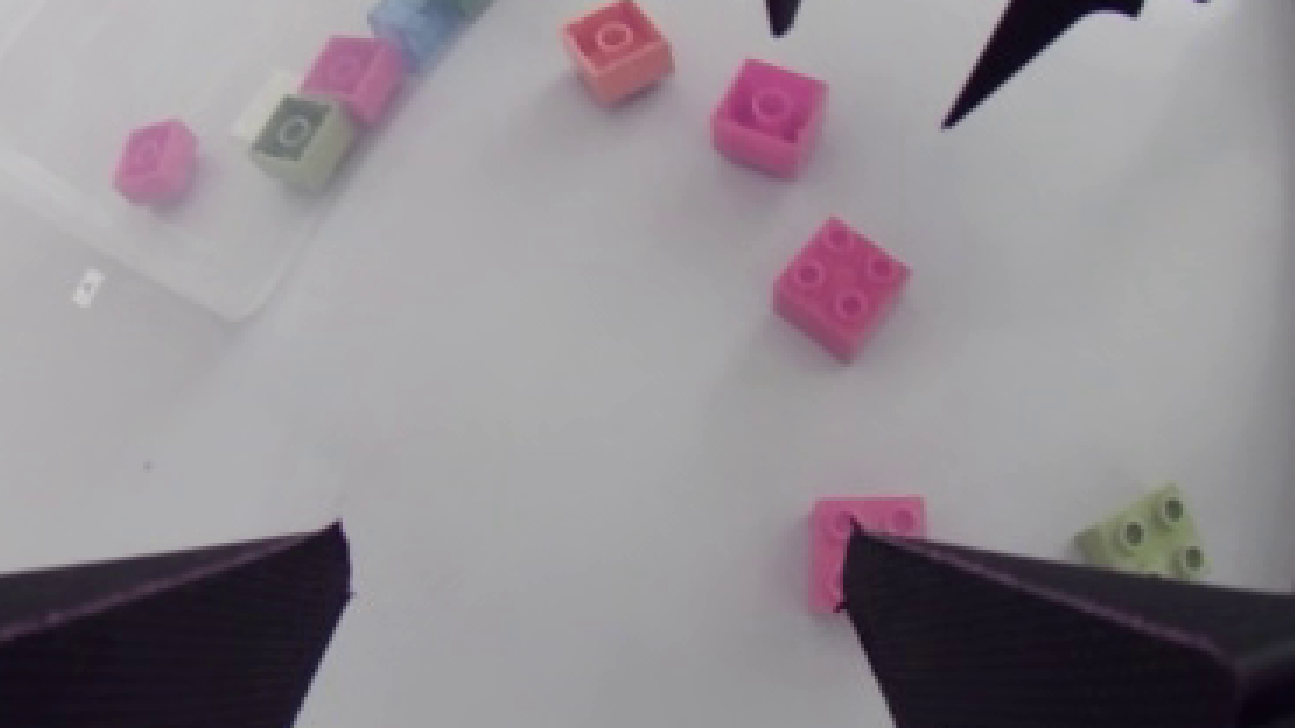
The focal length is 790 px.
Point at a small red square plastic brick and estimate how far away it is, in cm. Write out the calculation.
Position in the image: (841, 285)
Endpoints: (795, 255), (882, 319)
Size in pixels = √((882 - 795)² + (319 - 255)²) = 108 px
Actual size ≈ 3.3 cm
Depth = focal length · actual size / size in pixels = 790 · 3.3 / 108 = 24.1 cm
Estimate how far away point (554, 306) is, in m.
0.27
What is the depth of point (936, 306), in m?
0.24
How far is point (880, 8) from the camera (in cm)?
29.1
